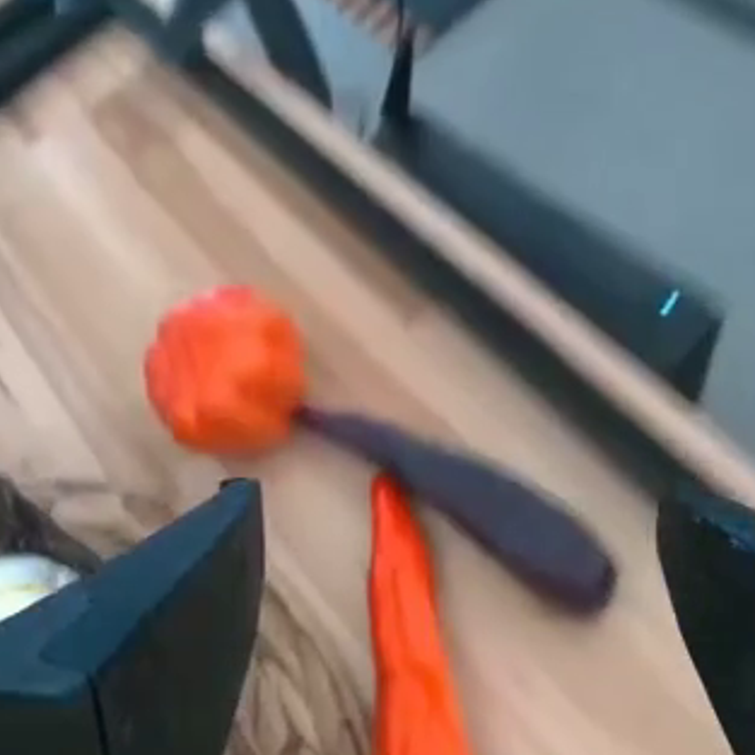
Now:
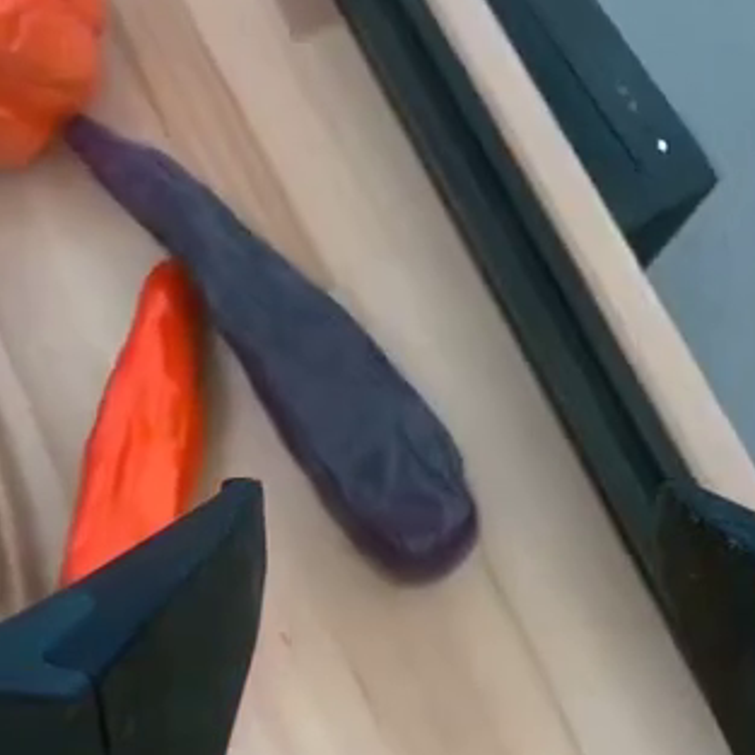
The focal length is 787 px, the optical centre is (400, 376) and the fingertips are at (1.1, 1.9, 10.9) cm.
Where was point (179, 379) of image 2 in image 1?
[407, 535]
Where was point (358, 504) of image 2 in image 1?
[537, 574]
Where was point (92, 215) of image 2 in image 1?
[328, 461]
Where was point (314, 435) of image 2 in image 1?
[496, 535]
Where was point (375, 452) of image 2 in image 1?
[533, 537]
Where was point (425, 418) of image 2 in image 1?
[554, 509]
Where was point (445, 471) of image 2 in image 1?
[578, 540]
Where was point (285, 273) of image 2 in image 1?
[449, 451]
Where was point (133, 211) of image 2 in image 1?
[354, 445]
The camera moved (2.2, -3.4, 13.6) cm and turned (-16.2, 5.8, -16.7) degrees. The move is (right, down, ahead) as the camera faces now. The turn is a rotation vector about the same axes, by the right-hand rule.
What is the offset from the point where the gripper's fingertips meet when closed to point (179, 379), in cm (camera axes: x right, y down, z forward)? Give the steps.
Same point in image 1: (407, 535)
Lens distortion: small
Without the rotation = (407, 535) rotated by (16.2, -5.8, 16.7) degrees = (315, 297)
Disparity in x = 315 − 179 = 136 px
Pixels from centre = 315 − 400 = -85 px
Depth = (focal length × move right − pixels from centre × move ahead) / disparity = (787 × 2.2 − (-85) × 13.6) / 136 = (1731.4 − (-1156)) / 136 = 2887.4 / 136 = 21.2 cm
Right of the camera = (x − centre x) × depth / focal length = (179 − 400) × 21.2 / 787 = -6.0 cm
Down from the camera = (y − centre y) × depth / focal length = (379 − 376) × 21.2 / 787 = 0.1 cm
Offset = (right, down, depth) − fingertips = (-6.0, 0.1, 21.2) − (1.1, 1.9, 10.9) = (-7.1, -1.8, 10.3) cm
Between the fingers? no
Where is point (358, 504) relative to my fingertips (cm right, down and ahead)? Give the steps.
Same point in image 1: (537, 574)
Lens distortion: small
Without the rotation = (537, 574) rotated by (16.2, -5.8, 16.7) degrees = (425, 368)
Disparity in y = 368 − 504 = -136 px
Pixels from centre = 368 − 376 = -8 px
Depth = (focal length × move down − pixels from centre × move ahead) / disparity = (787 × (-3.4) − (-8) × 13.6) / (-136) = (-2675.8 − (-108.8)) / (-136) = -2567 / (-136) = 18.9 cm
Right of the camera = (x − centre x) × depth / focal length = (358 − 400) × 18.9 / 787 = -1.0 cm
Down from the camera = (y − centre y) × depth / focal length = (504 − 376) × 18.9 / 787 = 3.1 cm
Offset = (right, down, depth) − fingertips = (-1.0, 3.1, 18.9) − (1.1, 1.9, 10.9) = (-2.1, 1.2, 8.0) cm
Between the fingers? no
